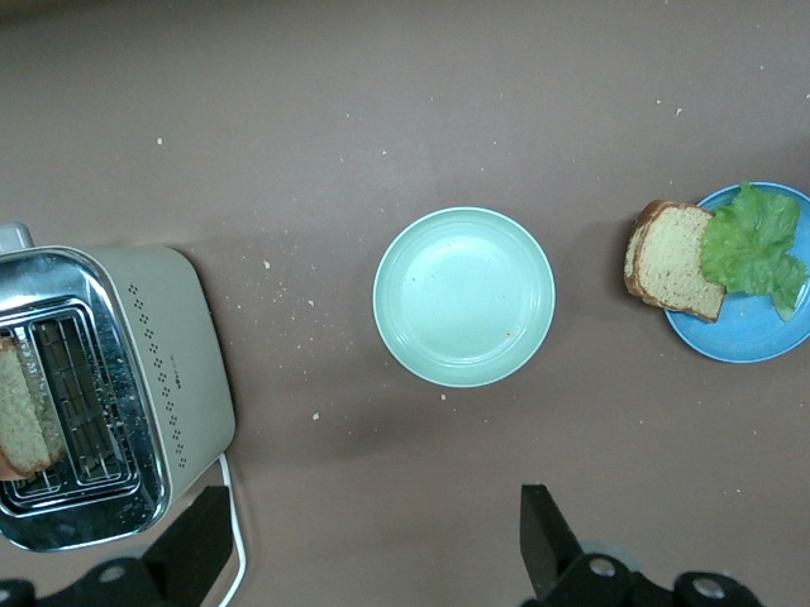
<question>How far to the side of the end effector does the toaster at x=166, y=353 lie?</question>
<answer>left by 206 mm</answer>
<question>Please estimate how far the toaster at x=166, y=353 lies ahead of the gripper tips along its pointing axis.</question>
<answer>271 mm</answer>
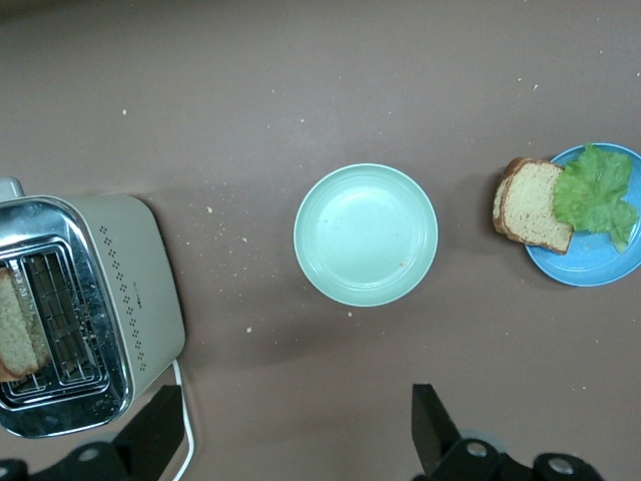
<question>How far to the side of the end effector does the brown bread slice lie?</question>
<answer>right by 277 mm</answer>
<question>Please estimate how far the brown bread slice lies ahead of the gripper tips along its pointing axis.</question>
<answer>342 mm</answer>
